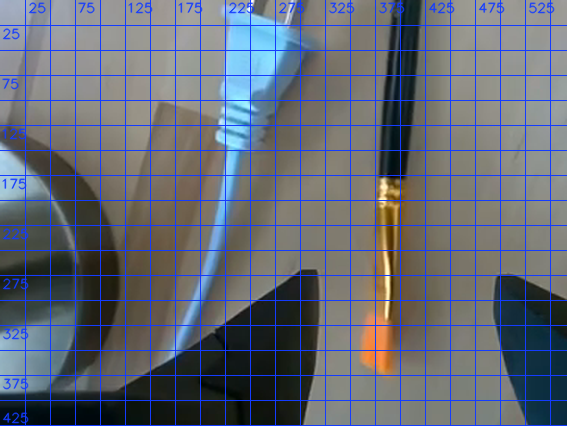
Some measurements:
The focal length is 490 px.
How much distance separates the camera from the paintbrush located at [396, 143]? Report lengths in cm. 13.6
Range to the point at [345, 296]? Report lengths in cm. 14.9
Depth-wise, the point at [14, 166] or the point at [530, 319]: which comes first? point at [530, 319]
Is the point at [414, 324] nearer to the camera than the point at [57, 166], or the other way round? point at [414, 324]
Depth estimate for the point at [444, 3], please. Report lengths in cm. 13.3
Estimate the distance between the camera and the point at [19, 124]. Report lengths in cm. 17.5
